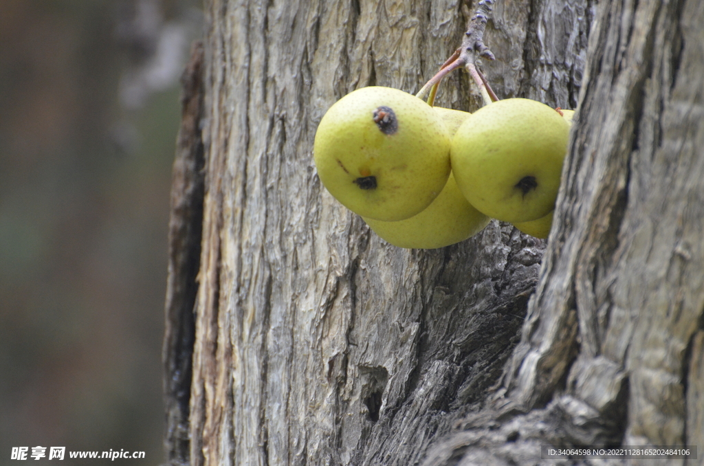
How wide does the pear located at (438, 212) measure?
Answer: Best guess: 4.4 centimetres.
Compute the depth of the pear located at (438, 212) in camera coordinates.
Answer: It's about 27.8 centimetres away.
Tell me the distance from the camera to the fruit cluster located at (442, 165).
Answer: About 25.8 centimetres.
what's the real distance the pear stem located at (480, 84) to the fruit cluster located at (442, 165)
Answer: My estimate is 4.0 centimetres.
